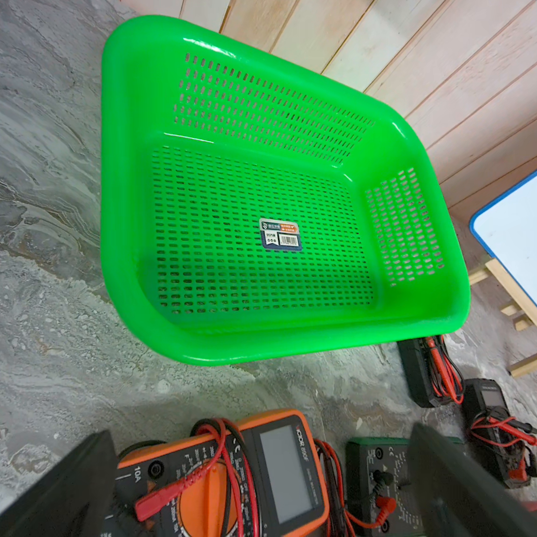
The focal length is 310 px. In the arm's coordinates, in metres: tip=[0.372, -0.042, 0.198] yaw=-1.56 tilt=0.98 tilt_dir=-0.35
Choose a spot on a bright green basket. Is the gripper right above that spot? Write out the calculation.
Bright green basket: at (306, 336)
Going straight down, the gripper lands at: (149, 425)
Offset right in the picture ≈ 0.083 m
Offset up in the picture ≈ 0.054 m
Picture right, in the arm's axes = (cos(yaw), sin(yaw)) = (cos(-1.56), sin(-1.56)) = (0.011, -1.000)
Picture up, in the arm's axes = (-sin(yaw), cos(yaw)) = (1.000, 0.011)
Move = offset right × picture right + offset up × picture up = 0.083 × (0.011, -1.000) + 0.054 × (1.000, 0.011) = (0.055, -0.082) m
New position = tip + move = (0.372, -0.042) + (0.055, -0.082) = (0.427, -0.124) m
Distance to move = √(0.055² + (-0.082)²) = 0.099 m
Lined up (within 0.02 m)? 0.099 ≥ 0.02, so no
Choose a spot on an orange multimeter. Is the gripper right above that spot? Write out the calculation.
Orange multimeter: at (287, 472)
Going straight down, the gripper lands at: (149, 425)
Offset right in the picture ≈ 0.099 m
Offset up in the picture ≈ -0.031 m
Picture right, in the arm's axes = (cos(yaw), sin(yaw)) = (cos(-1.56), sin(-1.56)) = (0.011, -1.000)
Picture up, in the arm's axes = (-sin(yaw), cos(yaw)) = (1.000, 0.011)
Move = offset right × picture right + offset up × picture up = 0.099 × (0.011, -1.000) + (-0.031) × (1.000, 0.011) = (-0.030, -0.099) m
New position = tip + move = (0.372, -0.042) + (-0.030, -0.099) = (0.342, -0.141) m
Distance to move = √((-0.030)² + (-0.099)²) = 0.103 m
Lined up (within 0.02 m)? 0.103 ≥ 0.02, so no
